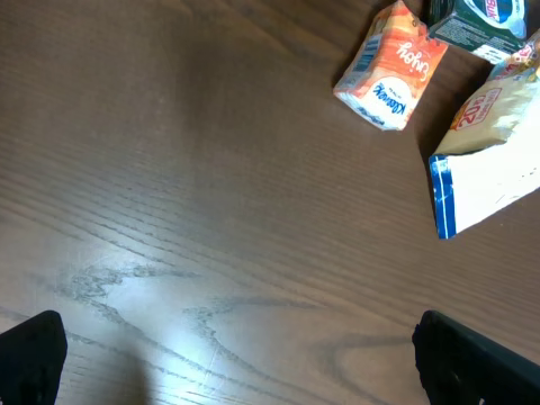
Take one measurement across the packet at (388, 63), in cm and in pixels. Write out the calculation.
Real span ≈ 5.3 cm
Edge pixels: (360, 47), (426, 85)
Span in the image = √((426 - 360)² + (85 - 47)²) = 76 px
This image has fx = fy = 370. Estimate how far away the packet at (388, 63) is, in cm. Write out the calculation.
Depth = focal length × real span / span in the image = 370 × 5.3 / 76 = 25.8 cm
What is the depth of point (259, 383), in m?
0.309
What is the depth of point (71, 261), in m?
0.274
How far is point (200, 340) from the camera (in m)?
0.296
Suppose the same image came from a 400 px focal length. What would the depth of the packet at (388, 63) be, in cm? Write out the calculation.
Depth = focal length × real span / span in the image = 400 × 5.3 / 76 = 27.9 cm
